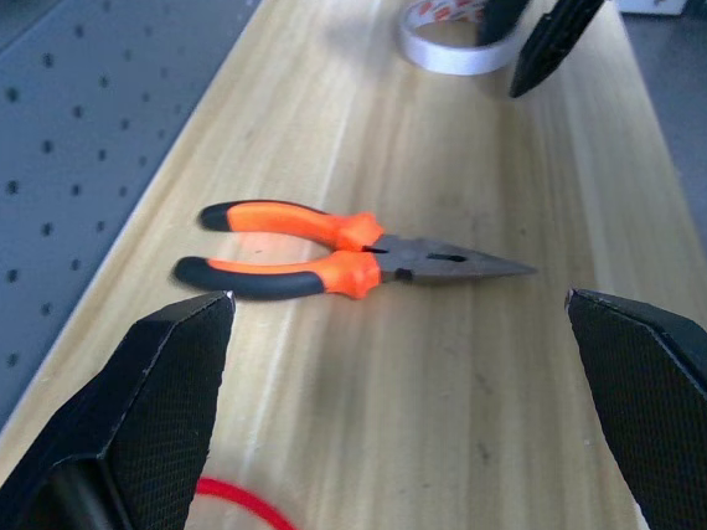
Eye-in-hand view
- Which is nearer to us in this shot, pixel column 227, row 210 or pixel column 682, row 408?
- pixel column 682, row 408
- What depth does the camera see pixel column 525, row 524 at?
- 16.1 cm
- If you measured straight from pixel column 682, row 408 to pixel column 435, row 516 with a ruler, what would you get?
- 12.0 cm
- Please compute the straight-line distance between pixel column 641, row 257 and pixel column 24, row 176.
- 27.6 cm
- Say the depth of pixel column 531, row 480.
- 16.9 cm
